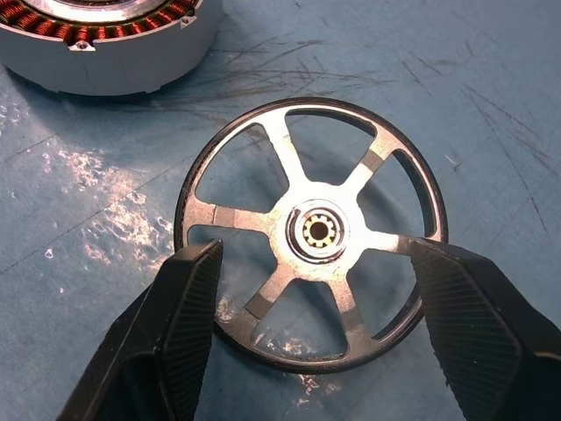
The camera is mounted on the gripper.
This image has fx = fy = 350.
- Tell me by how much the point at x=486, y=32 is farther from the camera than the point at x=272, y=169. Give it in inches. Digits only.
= 2.3
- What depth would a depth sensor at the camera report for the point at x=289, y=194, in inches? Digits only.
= 4.1
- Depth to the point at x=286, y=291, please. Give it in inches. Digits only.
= 4.9
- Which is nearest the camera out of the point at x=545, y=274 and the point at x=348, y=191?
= point at x=348, y=191
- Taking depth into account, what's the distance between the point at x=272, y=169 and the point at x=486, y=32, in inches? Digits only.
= 6.4
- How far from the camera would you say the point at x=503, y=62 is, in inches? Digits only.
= 7.6
